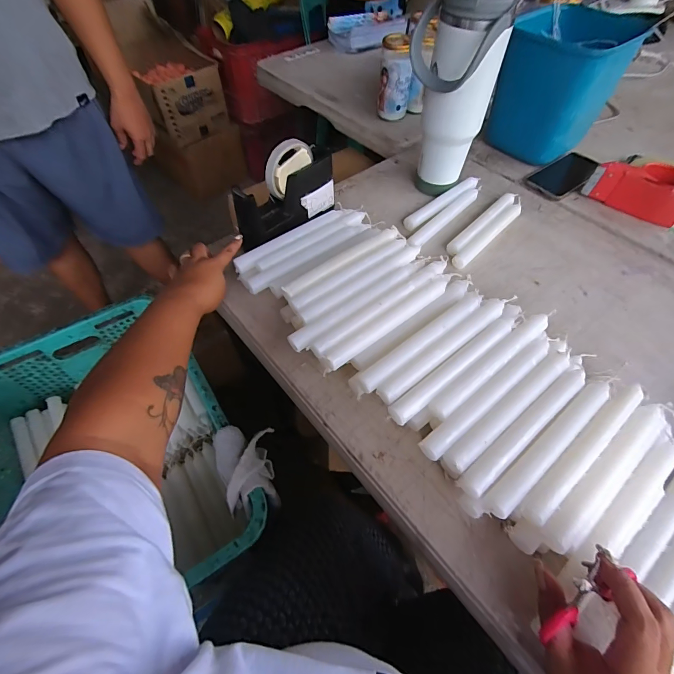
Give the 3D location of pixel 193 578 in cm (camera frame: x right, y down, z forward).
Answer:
(-17.8, 29.9, 44.1)

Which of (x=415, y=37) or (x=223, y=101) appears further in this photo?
(x=223, y=101)

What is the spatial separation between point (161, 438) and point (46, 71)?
30.36 inches

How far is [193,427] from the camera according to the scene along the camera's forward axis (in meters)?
0.697

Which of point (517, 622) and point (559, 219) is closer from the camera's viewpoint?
point (517, 622)

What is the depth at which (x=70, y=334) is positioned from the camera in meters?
0.684

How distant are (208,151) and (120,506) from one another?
1.796 m

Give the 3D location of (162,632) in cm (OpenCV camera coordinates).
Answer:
(-9.7, 16.5, 19.9)

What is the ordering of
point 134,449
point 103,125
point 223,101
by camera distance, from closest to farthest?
point 134,449 → point 103,125 → point 223,101

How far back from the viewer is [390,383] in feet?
1.236

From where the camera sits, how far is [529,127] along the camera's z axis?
69.0cm

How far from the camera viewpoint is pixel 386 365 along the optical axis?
0.387 metres

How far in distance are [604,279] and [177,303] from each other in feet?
2.017

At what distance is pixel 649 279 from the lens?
1.803 feet

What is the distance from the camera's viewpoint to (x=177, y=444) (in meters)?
0.679

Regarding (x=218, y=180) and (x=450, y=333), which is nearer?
(x=450, y=333)

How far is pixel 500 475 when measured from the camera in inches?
12.77

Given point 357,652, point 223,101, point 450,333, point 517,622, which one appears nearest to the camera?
point 357,652

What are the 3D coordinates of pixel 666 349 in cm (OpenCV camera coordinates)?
(43.9, 1.6, 47.5)

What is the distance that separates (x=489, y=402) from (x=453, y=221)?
1.196 ft

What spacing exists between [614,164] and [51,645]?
34.50 inches

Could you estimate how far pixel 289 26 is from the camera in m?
1.576

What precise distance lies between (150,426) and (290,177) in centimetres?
39.9
